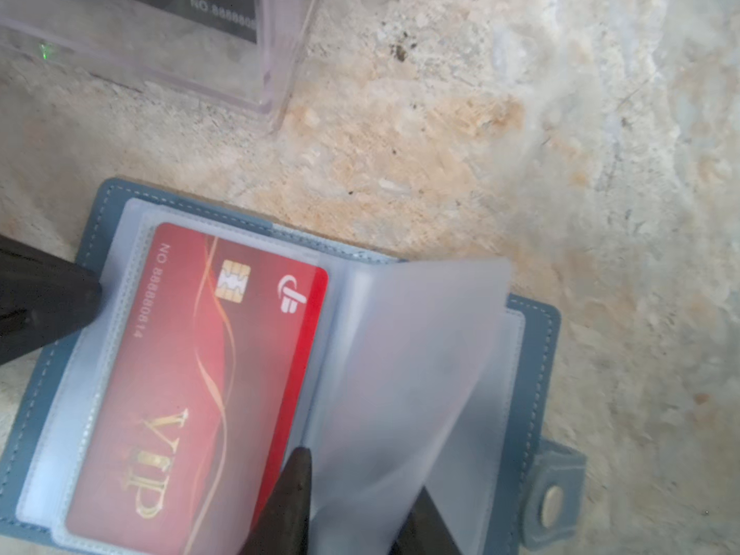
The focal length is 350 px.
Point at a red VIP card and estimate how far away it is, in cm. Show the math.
Position in the image: (188, 445)
Endpoints: (110, 374), (289, 430)
Size in pixels = √((289 − 110)² + (430 − 374)²) = 188 px
Real size ≈ 5.4 cm
Depth = focal length × real size / size in pixels = 350 × 5.4 / 188 = 10.1 cm
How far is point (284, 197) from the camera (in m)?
0.122
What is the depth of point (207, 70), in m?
0.123
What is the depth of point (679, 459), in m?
0.122
